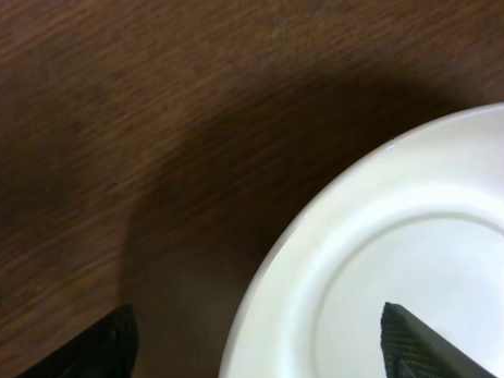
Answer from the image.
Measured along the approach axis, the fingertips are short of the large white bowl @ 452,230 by 65 mm.
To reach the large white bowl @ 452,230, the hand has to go right.
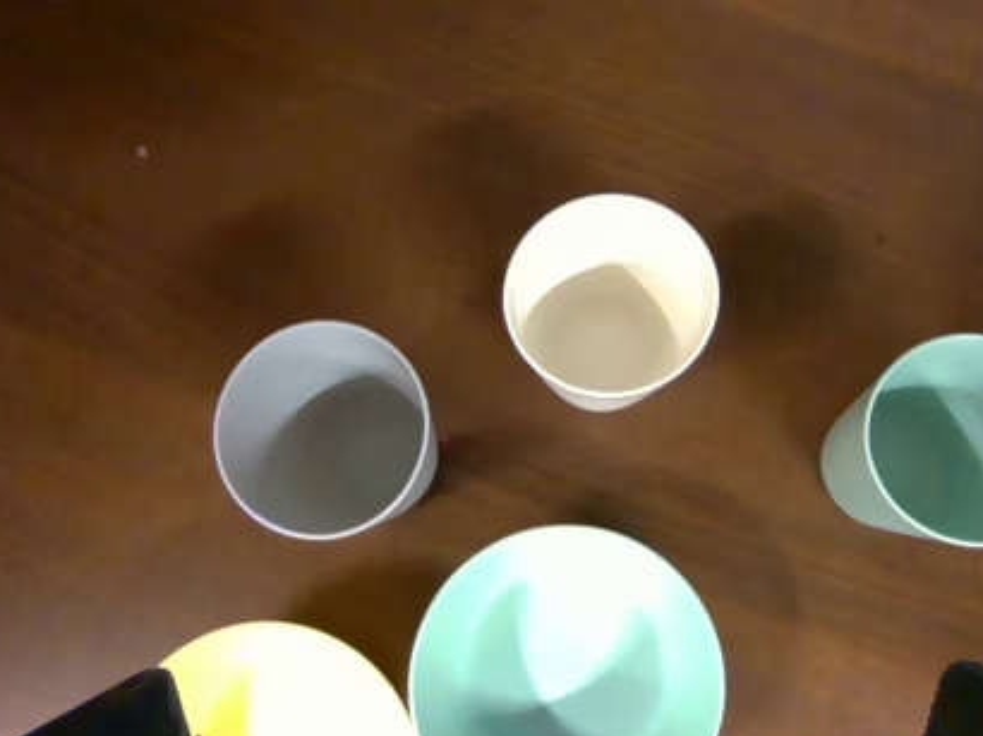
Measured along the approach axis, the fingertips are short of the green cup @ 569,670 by 189 mm.
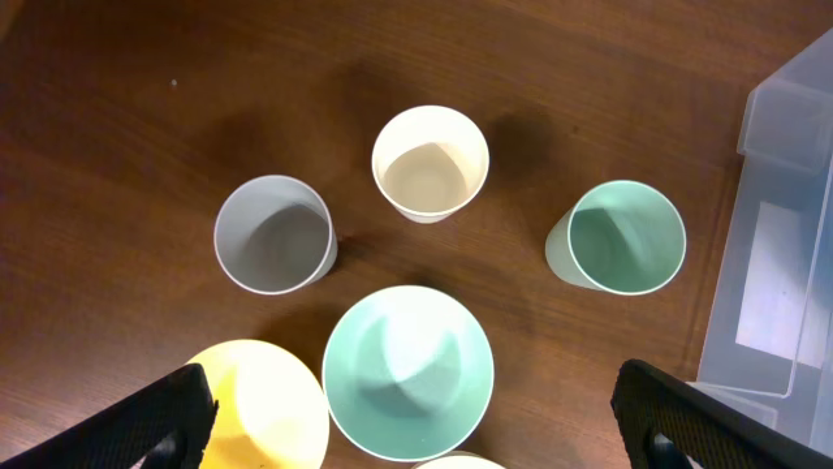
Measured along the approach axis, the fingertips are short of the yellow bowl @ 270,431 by 159 mm.
